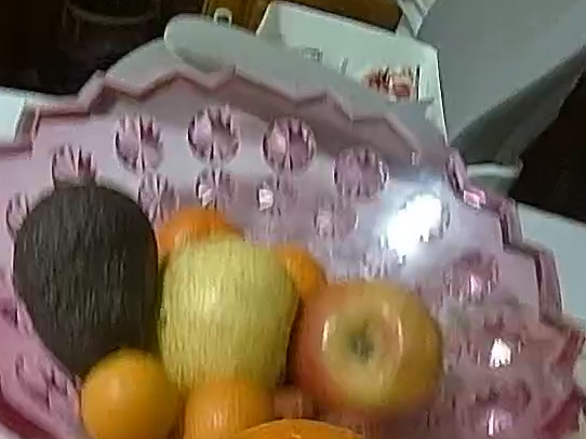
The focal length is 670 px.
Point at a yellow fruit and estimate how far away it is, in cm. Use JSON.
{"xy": [227, 313], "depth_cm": 24.4}
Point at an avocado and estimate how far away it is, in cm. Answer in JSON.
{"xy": [87, 275], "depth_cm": 22.5}
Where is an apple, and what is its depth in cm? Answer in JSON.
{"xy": [368, 347], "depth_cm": 26.3}
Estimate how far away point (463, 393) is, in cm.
29.8
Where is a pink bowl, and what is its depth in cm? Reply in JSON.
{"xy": [522, 269], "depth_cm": 32.3}
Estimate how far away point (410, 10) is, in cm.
94.1
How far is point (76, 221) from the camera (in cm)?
22.9
